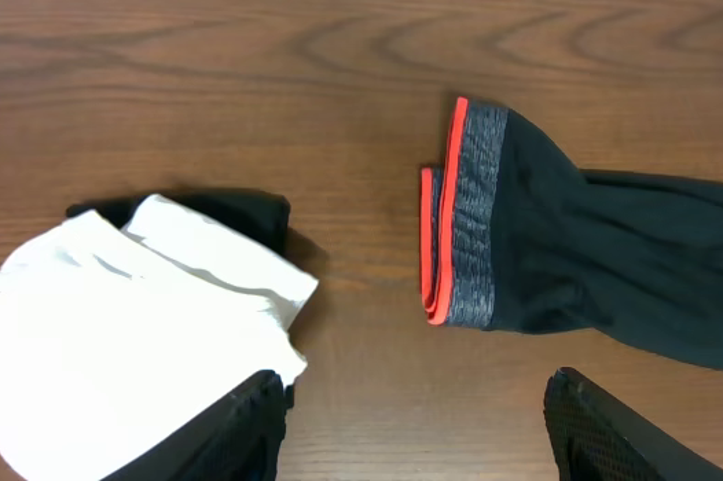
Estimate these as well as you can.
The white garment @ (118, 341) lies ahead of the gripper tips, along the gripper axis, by 6.7 inches.
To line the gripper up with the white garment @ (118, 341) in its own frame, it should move 8.1 inches left and 5.1 inches down.
